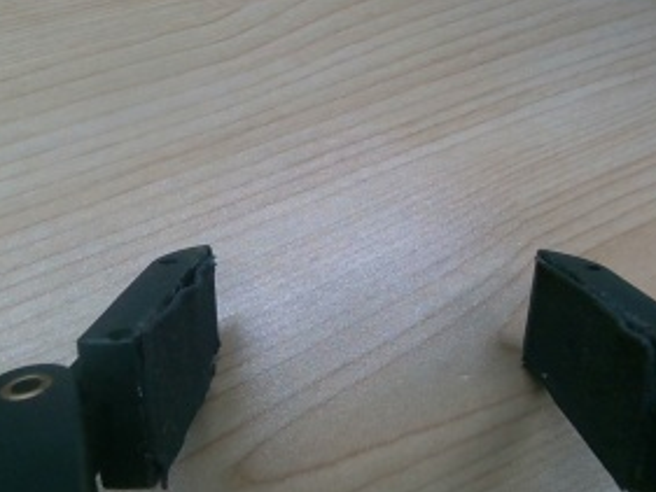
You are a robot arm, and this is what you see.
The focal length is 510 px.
Query: The point at 629,266 and the point at 430,94: which of them is farther from the lens?
Result: The point at 430,94.
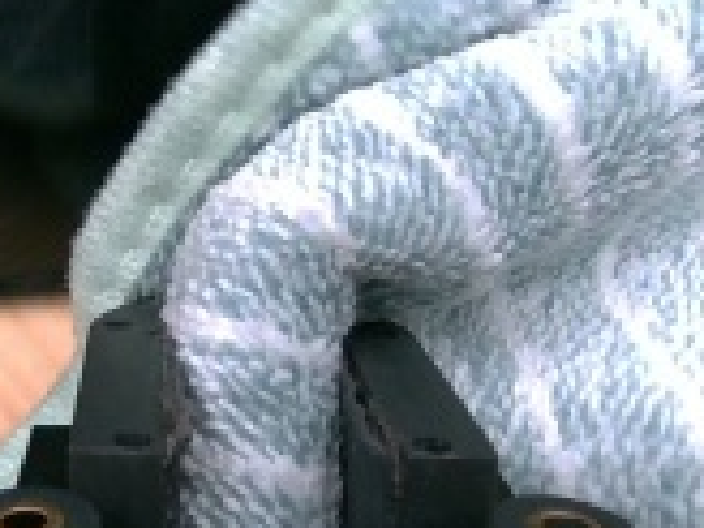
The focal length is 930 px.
Query: The point at 478,525 and the point at 530,422: which of them is farther from the lens?
Result: The point at 530,422.
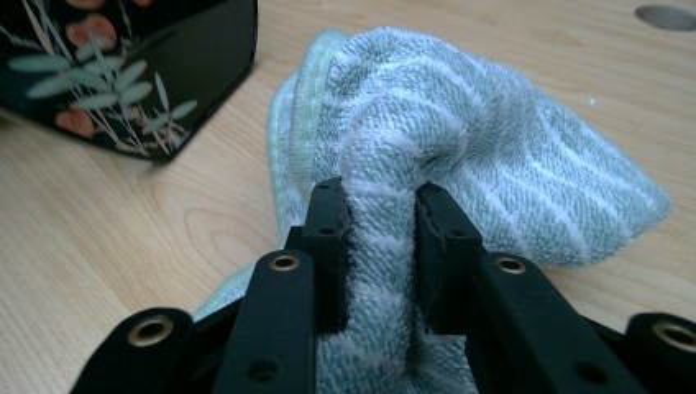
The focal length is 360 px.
Query: The point at 396,370 and the point at 102,102: which of them is farther from the lens?
Result: The point at 102,102.
